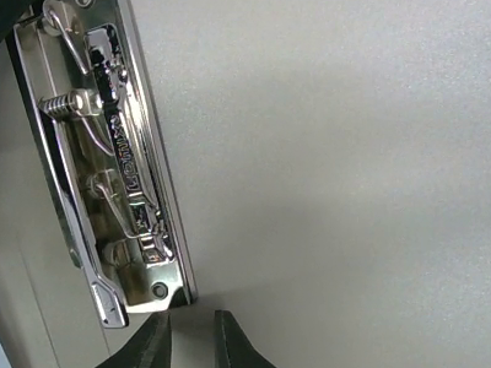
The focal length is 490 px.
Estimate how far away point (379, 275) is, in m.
0.148
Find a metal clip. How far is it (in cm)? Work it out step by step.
Pixel: (75, 50)
Edge pixels: (44, 165), (158, 134)
Apparent size = sqrt((158 - 44)^2 + (165 - 134)^2) = 118 px
Physical size ≈ 3.8 cm
Distance from the camera = focal length * physical size / apparent size = 490 * 3.8 / 118 = 15.8 cm
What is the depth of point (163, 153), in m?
0.150
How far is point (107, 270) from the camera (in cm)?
16.1
